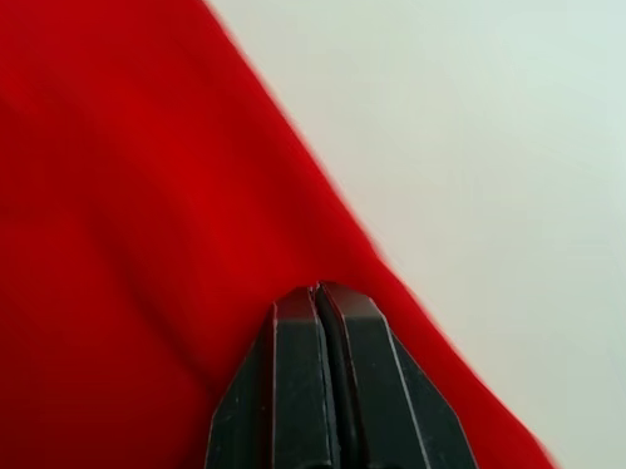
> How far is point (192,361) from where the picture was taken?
81 millimeters
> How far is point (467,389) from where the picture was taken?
92 millimeters
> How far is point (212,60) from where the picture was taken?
117 millimeters
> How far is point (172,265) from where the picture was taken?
90 millimeters
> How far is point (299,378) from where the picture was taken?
63 millimeters
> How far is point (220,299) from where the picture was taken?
89 millimeters
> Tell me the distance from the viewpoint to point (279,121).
113 millimeters
